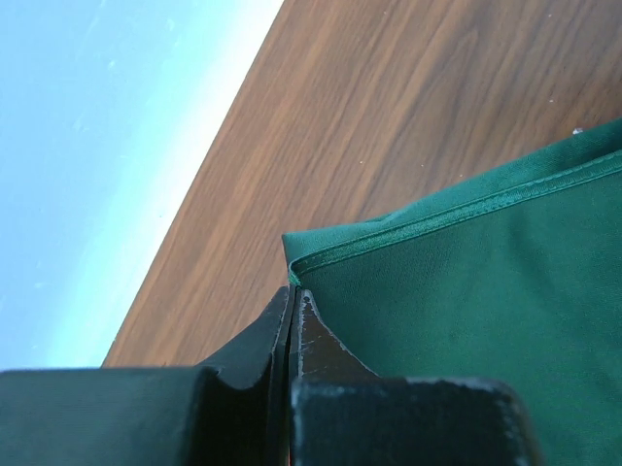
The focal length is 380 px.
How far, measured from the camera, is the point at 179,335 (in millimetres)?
265

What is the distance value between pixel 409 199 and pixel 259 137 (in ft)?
0.393

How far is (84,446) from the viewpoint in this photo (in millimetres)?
29

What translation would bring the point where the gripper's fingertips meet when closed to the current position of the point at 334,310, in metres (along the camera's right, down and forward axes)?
(0.017, 0.015, 0.051)

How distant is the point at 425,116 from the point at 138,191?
0.713 ft

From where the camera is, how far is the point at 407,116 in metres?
0.214

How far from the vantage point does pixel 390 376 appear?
0.187m

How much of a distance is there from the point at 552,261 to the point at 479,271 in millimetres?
30

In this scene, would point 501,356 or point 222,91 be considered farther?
point 222,91

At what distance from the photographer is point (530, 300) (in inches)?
6.41

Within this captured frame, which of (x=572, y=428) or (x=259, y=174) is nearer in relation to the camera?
(x=572, y=428)

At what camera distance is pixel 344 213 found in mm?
222

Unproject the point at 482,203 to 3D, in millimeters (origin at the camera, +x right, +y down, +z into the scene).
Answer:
(78, -16, 178)

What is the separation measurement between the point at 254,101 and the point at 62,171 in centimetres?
13.7

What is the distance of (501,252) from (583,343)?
1.86 inches

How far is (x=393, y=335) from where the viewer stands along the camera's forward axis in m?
0.187

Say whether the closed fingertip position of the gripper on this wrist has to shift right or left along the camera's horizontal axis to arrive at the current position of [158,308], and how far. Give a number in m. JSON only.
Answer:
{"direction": "left", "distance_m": 0.110}

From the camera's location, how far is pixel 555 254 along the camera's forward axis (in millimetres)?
161

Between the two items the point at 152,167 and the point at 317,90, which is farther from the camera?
the point at 152,167

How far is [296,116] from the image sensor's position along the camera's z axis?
25.3cm

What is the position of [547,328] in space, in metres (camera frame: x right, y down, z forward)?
(0.097, 0.039, 0.158)

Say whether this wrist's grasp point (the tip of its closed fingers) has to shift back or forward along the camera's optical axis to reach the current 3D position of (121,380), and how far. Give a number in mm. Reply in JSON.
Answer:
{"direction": "back", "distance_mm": 115}

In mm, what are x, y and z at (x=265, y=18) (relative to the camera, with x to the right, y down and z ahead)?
(-39, -165, 285)

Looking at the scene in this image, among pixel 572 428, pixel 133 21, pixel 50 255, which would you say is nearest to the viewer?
pixel 572 428

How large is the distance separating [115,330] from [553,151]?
0.318 m

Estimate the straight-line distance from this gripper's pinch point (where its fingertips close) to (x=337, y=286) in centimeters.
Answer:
5.7

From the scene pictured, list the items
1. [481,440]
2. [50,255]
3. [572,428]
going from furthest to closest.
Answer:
1. [50,255]
2. [572,428]
3. [481,440]
